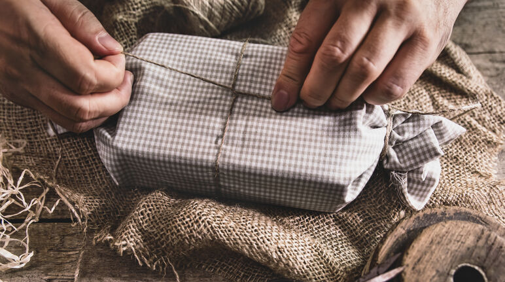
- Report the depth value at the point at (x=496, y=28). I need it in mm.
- 455 millimetres
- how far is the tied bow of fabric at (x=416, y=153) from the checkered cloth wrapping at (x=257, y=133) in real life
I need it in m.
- 0.111 metres
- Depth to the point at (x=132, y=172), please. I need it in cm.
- 36.1 centimetres
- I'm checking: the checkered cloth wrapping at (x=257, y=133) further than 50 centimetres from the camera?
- no
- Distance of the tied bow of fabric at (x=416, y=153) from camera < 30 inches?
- yes
